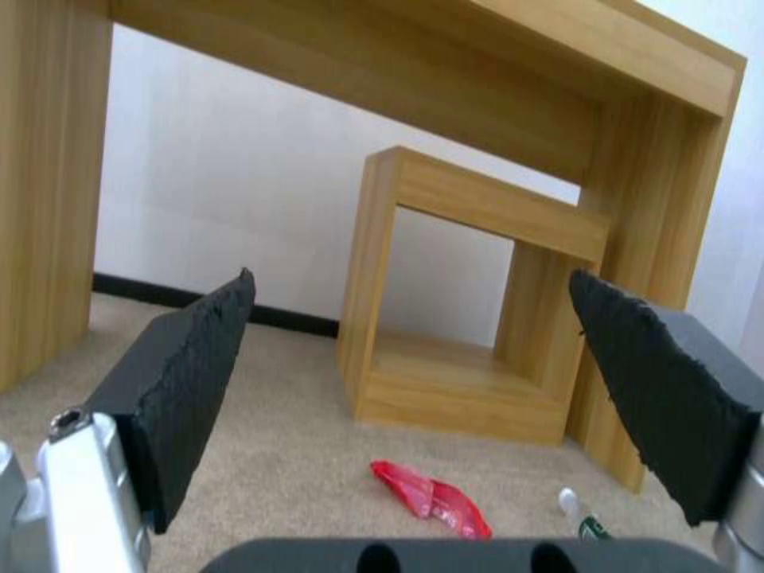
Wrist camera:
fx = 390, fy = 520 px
Along the viewing direction, how far away is the wrapper?
67.0 centimetres
Give me the longest visible dimension of the wrapper.
21.5 centimetres
